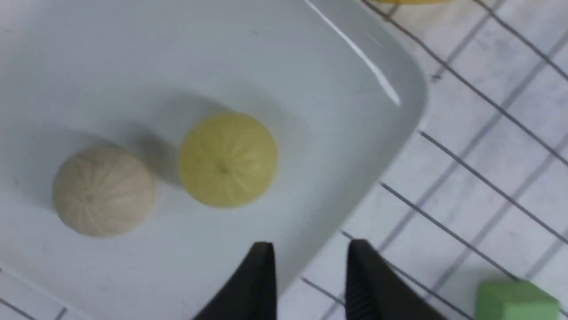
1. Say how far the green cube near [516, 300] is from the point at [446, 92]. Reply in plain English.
The point at [446, 92] lies at a distance from the green cube near [516, 300] of about 13.3 centimeters.
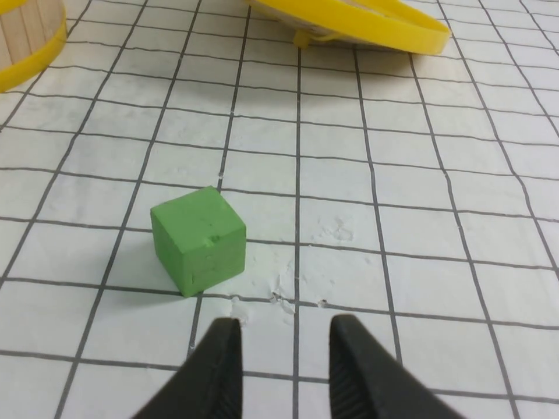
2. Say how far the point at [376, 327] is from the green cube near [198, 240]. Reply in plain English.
The green cube near [198, 240] lies at a distance from the point at [376, 327] of about 9.5 centimeters.
